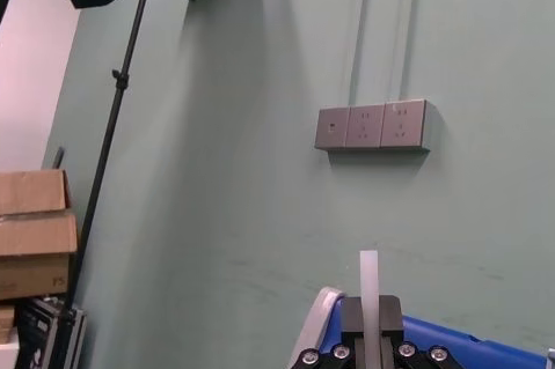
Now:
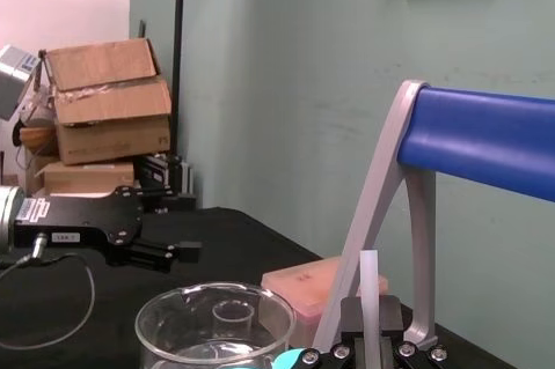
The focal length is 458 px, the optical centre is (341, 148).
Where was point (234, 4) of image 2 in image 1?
[163, 148]
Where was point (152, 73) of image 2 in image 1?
[61, 206]
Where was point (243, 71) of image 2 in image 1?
[163, 216]
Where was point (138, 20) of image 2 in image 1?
[57, 146]
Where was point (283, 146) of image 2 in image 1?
[194, 301]
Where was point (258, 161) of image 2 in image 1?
[165, 315]
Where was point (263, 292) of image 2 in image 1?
out of view
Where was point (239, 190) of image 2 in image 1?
[137, 347]
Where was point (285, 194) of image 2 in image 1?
[190, 357]
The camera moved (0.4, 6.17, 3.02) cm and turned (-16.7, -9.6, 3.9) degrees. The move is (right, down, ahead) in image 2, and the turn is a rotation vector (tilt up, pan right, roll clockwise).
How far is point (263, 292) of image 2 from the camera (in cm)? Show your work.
In image 1: out of view, so can't triangulate
Estimated depth: about 31.6 cm
